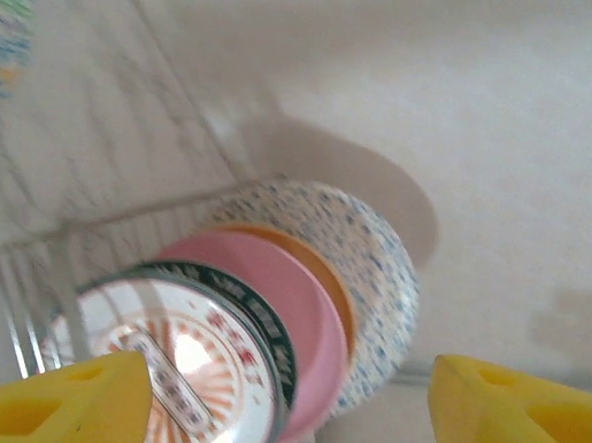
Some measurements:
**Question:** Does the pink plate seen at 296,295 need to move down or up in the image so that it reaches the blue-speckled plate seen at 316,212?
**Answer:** up

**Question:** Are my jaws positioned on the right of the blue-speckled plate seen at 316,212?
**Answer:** no

